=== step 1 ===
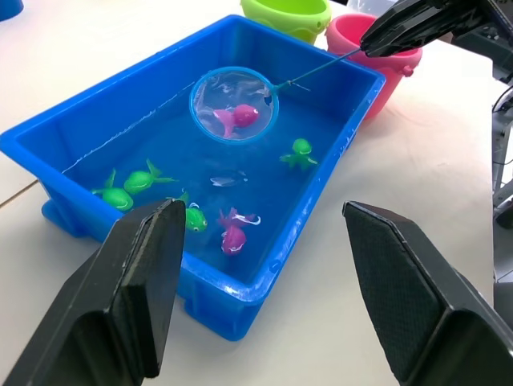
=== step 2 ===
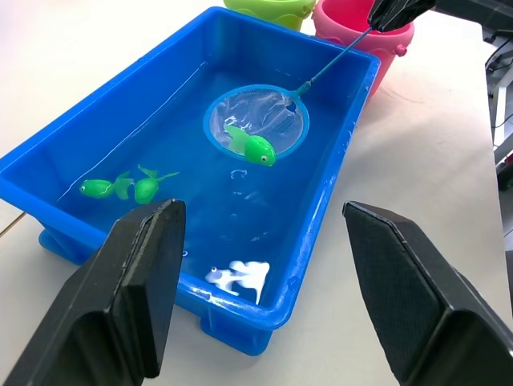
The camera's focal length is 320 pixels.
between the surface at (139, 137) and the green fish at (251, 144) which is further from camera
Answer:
surface at (139, 137)
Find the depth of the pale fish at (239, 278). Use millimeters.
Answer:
205
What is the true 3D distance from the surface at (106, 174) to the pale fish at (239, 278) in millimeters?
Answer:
127
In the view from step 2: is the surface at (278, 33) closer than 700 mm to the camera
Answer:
yes
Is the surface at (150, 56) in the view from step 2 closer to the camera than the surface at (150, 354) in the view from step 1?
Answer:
no
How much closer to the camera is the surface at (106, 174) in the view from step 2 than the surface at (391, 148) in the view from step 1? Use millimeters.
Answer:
126
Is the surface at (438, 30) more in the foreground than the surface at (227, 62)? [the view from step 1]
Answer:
yes
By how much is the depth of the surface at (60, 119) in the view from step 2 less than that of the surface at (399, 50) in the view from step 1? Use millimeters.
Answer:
68
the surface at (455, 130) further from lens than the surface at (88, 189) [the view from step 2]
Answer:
yes
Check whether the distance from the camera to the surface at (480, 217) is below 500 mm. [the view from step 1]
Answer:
yes
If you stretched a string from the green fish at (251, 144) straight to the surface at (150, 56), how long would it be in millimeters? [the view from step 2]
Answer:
117
